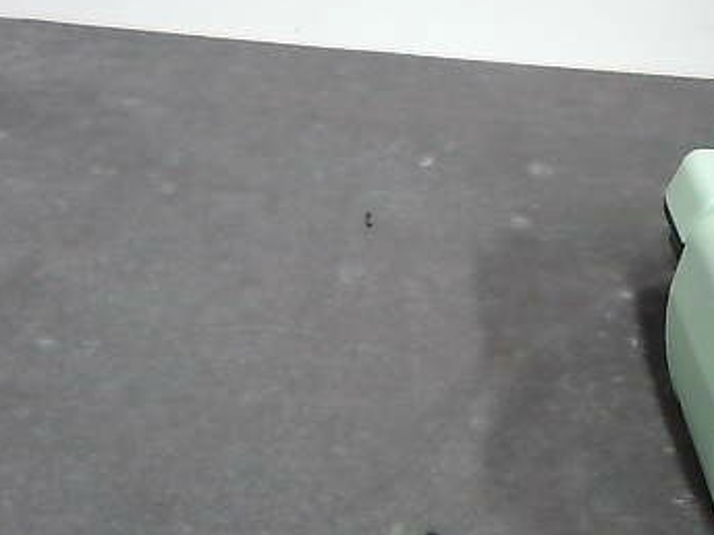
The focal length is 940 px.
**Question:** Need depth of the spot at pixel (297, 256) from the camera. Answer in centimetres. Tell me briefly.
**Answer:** The spot at pixel (297, 256) lies at roughly 42.7 centimetres from the camera.

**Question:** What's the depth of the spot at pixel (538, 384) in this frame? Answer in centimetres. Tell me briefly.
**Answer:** From where the picture was taken, the spot at pixel (538, 384) is about 34.9 centimetres away.

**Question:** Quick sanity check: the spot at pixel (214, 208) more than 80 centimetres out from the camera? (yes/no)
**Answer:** No

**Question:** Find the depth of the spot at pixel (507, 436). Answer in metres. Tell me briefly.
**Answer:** In this image, the depth of the spot at pixel (507, 436) is roughly 0.322 metres.

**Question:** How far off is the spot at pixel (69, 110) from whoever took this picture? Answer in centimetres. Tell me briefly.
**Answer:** From the viewpoint of this photo, the spot at pixel (69, 110) is 56.5 centimetres away.

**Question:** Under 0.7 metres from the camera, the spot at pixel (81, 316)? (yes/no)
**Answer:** Yes

